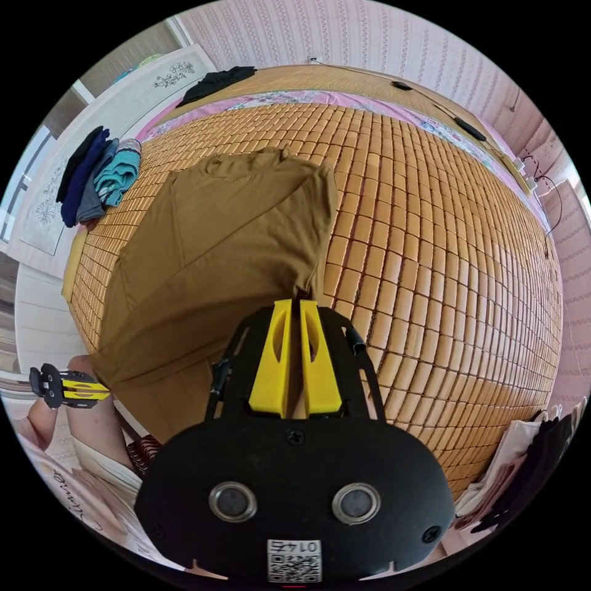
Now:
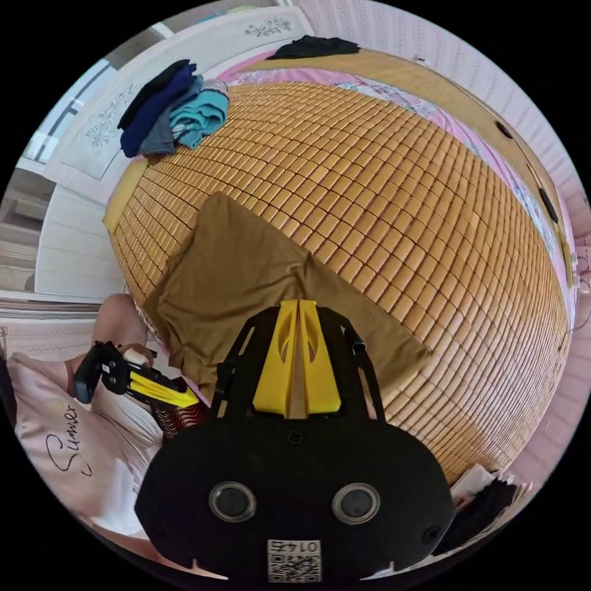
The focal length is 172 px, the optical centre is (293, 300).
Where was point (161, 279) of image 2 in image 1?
[103, 329]
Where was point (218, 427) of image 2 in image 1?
on the gripper
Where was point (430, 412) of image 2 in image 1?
[399, 394]
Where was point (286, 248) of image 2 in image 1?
[178, 264]
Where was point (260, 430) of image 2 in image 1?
on the gripper
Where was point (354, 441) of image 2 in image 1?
on the gripper
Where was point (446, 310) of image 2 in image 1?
[360, 260]
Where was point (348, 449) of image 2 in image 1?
on the gripper
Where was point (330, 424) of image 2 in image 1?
on the gripper
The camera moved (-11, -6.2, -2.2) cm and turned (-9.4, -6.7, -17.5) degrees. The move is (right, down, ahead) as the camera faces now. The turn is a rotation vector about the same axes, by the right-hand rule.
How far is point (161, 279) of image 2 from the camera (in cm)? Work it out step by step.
In image 1: (103, 329)
Lens distortion: too large to triangulate
Depth: about 31.2 cm
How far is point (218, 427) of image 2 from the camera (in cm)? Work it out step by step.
In image 1: it moves with the camera, so can't triangulate
Depth: about 4.5 cm
